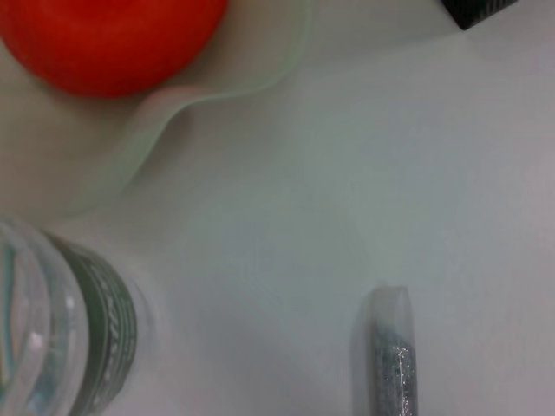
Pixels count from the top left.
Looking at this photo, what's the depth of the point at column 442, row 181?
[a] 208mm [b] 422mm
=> a
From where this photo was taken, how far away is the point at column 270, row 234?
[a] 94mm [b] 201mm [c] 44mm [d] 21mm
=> b
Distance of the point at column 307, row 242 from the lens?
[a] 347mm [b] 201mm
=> b
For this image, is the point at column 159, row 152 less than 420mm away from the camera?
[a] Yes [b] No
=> a
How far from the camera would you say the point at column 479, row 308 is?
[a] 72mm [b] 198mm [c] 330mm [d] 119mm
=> b
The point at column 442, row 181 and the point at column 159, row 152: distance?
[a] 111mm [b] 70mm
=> a
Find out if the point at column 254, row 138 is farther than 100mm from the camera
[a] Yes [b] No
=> a
